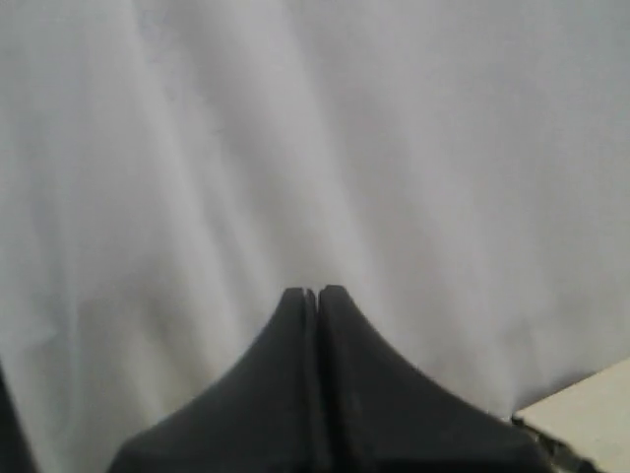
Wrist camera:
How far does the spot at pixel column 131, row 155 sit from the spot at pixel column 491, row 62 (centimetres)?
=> roughly 44.4 cm
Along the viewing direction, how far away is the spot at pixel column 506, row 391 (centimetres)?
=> Estimated at 69.1 cm.
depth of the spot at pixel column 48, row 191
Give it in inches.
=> 19.0 in from the camera.
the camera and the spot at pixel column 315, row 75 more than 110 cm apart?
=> No.
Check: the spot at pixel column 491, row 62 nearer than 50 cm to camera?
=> No.
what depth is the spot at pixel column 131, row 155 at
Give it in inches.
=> About 19.5 in from the camera.
